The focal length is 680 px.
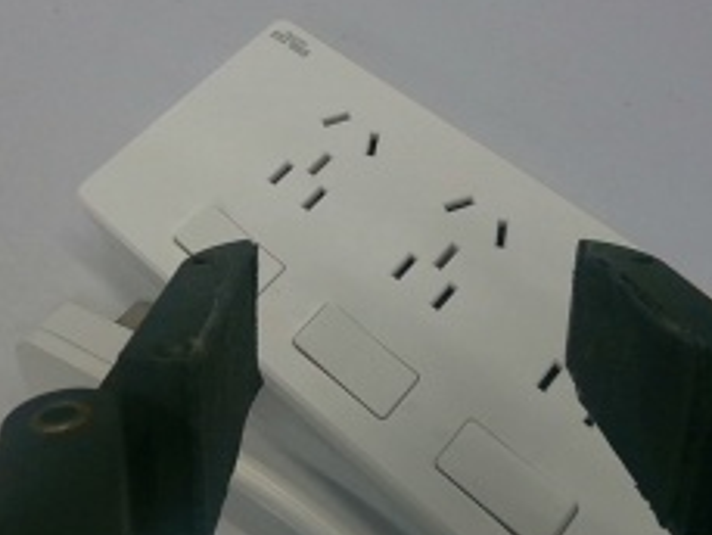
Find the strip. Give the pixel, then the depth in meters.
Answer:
[396,197], 0.180 meters

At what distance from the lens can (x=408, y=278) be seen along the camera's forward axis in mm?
170

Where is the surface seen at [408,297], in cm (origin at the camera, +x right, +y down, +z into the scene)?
(1.3, 0.7, 16.7)

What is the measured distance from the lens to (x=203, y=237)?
17.7cm

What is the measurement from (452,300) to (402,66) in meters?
0.10

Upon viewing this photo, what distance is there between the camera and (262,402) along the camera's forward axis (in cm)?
18.4

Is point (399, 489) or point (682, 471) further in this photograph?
point (399, 489)

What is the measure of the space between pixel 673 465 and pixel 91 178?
6.44 inches

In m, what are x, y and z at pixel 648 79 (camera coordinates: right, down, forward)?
(0.097, -0.063, 0.223)

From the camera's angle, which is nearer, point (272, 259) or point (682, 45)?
point (272, 259)

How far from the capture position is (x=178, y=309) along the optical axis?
0.08 m

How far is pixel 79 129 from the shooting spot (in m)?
0.23

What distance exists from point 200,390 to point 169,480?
10mm

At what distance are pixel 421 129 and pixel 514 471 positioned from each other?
0.308 ft

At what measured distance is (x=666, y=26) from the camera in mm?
233

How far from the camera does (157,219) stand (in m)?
0.18

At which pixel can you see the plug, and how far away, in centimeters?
(60, 337), 15.7 centimeters

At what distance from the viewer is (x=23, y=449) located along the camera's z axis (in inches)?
2.53

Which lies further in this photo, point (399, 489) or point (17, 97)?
point (17, 97)
